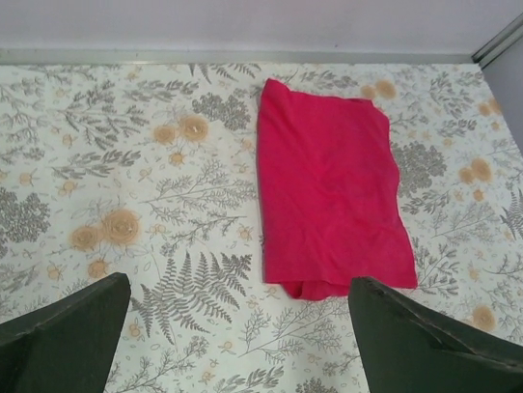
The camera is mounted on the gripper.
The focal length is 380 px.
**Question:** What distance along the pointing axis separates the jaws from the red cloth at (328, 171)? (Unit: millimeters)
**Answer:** around 333 mm

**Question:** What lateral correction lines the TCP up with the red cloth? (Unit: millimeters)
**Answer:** 122 mm right

